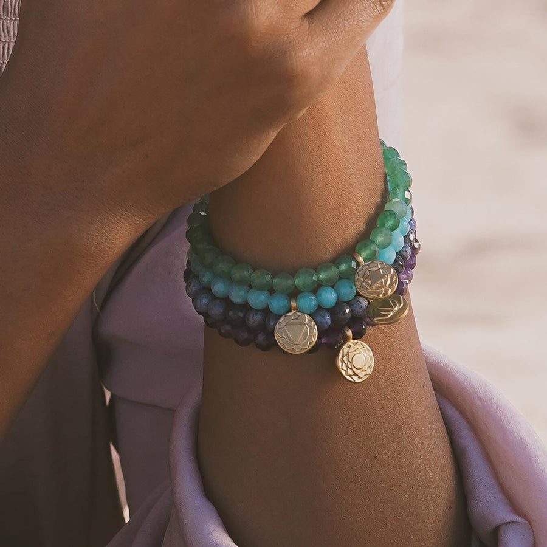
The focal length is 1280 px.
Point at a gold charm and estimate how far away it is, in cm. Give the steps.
Pixel: (388, 309)
Edges: (368, 313), (408, 304)
Size in the image = √((408 - 368)² + (313 - 304)²) = 41 px
Real size ≈ 1.2 cm
Distance = focal length × real size / size in the image = 1280 × 1.2 / 41 = 37.5 cm
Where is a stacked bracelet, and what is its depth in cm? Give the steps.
Pixel: (310, 289)
Edges: (197, 309), (414, 264)
Size in the image = √((414 - 197)² + (309 - 264)²) = 222 px
Real size ≈ 6.5 cm
Distance = focal length × real size / size in the image = 1280 × 6.5 / 222 = 37.5 cm
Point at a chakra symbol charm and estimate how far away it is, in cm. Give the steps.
Pixel: (375, 279)
Edges: (355, 280), (398, 278)
Size in the image = √((398 - 355)² + (280 - 278)²) = 43 px
Real size ≈ 1.3 cm
Distance = focal length × real size / size in the image = 1280 × 1.3 / 43 = 38.7 cm
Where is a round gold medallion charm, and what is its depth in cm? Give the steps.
Pixel: (295, 332)
Edges: (275, 329), (316, 335)
Size in the image = √((316 - 275)² + (335 - 329)²) = 41 px
Real size ≈ 1.2 cm
Distance = focal length × real size / size in the image = 1280 × 1.2 / 41 = 37.5 cm
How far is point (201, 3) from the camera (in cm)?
31.7
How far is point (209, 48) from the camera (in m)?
0.319
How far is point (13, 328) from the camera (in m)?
0.363
